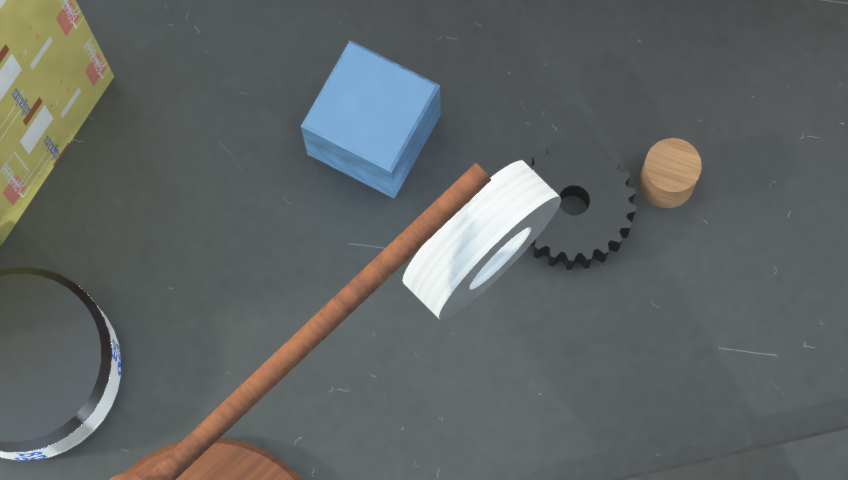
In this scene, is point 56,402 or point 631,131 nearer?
point 56,402

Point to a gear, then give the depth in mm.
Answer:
[598, 197], 919 mm

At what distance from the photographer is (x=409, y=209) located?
0.938 m

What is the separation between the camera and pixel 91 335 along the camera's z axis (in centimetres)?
88.9

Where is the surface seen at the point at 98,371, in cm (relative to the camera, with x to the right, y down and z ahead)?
(-14.6, 5.9, 88.5)

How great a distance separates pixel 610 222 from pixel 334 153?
5.19 inches

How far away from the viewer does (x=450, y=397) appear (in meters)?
0.915

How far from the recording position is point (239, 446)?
89.7 centimetres

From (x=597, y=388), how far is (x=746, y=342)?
73 millimetres

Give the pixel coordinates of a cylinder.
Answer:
(670, 173)

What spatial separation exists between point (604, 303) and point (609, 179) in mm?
58

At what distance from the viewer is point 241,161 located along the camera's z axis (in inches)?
37.20

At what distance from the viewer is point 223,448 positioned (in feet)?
2.942

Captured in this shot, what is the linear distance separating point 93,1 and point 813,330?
0.381 metres

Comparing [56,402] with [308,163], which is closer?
[56,402]

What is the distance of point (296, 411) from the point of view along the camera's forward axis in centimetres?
91.5

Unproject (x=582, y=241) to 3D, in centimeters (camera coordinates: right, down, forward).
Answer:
(7.3, 0.1, 91.4)

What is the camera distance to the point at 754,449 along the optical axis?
2.945ft
